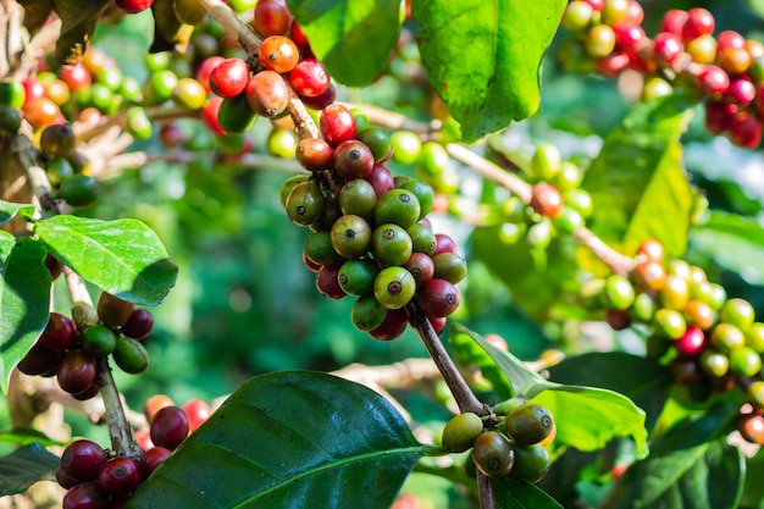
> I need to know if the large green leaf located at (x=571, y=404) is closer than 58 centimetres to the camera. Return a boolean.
True
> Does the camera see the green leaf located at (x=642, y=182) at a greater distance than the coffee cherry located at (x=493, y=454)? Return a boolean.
True
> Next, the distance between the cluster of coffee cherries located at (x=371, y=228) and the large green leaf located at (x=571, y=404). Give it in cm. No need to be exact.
11
